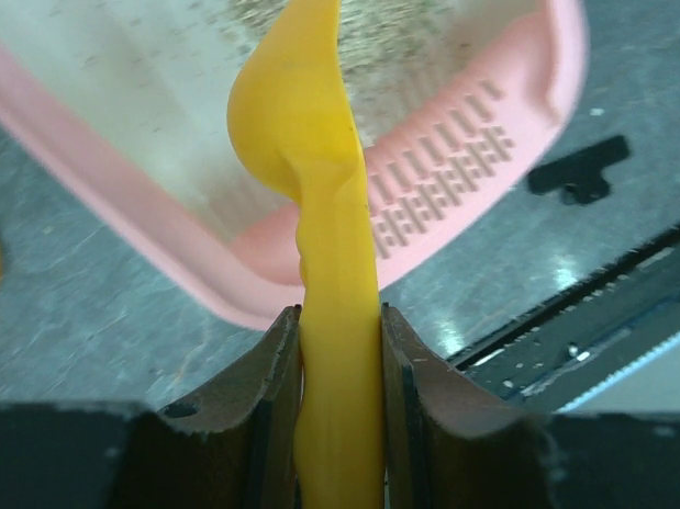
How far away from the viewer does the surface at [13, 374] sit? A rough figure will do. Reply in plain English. That's 334 mm.
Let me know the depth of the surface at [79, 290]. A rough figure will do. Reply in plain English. 327 mm.
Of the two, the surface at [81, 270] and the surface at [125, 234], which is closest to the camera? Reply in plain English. The surface at [125, 234], by the look of it.
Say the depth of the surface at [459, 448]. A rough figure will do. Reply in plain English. Roughly 47 mm.
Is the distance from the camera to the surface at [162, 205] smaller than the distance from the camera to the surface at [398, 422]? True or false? False
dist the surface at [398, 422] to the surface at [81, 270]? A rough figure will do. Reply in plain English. My estimate is 297 mm.
